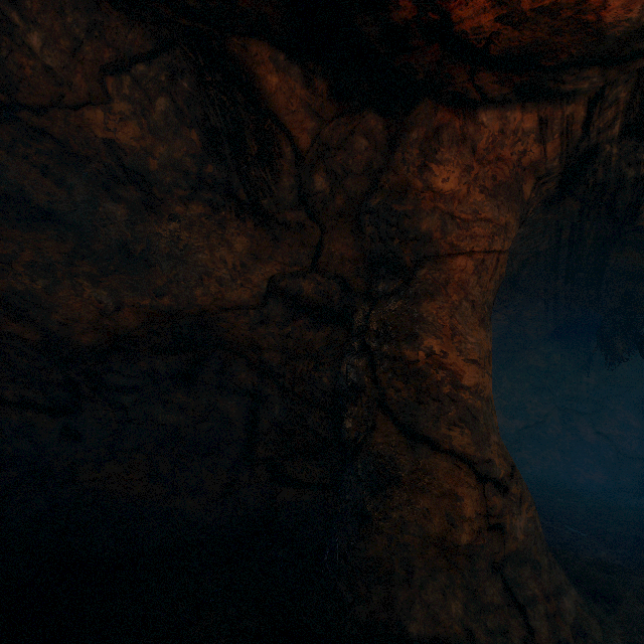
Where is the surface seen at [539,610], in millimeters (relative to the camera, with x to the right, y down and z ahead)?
(1798, 2380, 2658)

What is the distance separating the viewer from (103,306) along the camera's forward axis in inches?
140

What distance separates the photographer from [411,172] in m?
3.55

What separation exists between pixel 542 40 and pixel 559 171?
1.58 metres

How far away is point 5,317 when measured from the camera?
3.36 meters

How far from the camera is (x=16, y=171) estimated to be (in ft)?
12.4

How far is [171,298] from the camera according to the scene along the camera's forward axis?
12.6 ft

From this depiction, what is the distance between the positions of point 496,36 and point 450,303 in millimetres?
2247

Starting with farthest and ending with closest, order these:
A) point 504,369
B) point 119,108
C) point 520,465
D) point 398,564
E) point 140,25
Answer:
point 504,369
point 520,465
point 119,108
point 140,25
point 398,564

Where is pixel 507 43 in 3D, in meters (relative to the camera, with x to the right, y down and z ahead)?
(1.53, -2.29, 2.65)

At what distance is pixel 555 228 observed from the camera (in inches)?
212

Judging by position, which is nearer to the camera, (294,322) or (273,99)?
(273,99)

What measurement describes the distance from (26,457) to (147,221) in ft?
9.67

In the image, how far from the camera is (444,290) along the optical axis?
11.3 feet

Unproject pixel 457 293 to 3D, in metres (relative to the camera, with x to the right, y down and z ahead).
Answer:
(1.43, -0.30, 3.41)

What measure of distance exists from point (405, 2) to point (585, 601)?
5.48m

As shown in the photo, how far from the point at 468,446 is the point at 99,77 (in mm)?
5259

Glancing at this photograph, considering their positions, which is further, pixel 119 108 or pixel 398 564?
pixel 119 108

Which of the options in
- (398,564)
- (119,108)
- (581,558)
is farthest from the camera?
(581,558)

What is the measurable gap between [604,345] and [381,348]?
22.6ft

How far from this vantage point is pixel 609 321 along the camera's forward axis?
7.41 m

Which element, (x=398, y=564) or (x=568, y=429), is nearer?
(x=398, y=564)

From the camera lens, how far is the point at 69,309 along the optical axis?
11.3 ft
